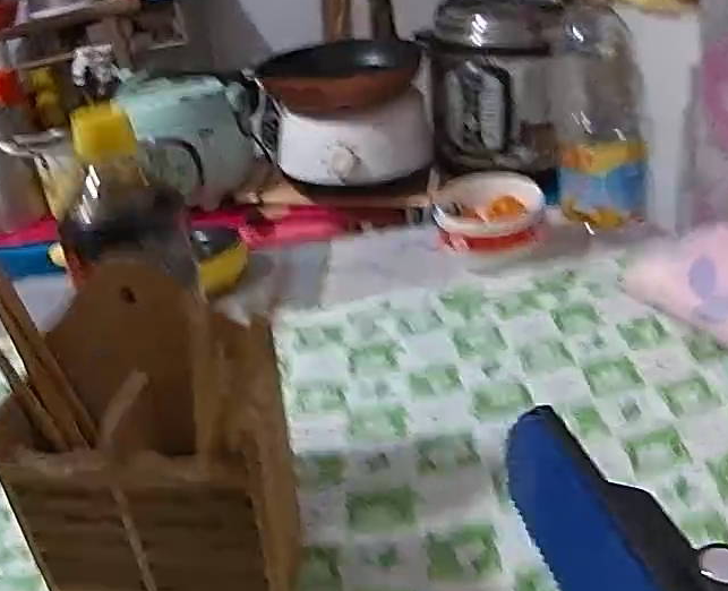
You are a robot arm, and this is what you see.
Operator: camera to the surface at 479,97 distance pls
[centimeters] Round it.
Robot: 90
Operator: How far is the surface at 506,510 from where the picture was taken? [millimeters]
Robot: 414
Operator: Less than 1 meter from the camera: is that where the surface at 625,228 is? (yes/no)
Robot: Yes
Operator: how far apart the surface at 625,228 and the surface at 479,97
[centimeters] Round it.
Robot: 29
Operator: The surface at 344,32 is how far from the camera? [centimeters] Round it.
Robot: 235
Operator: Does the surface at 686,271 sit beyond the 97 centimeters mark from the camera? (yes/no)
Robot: No
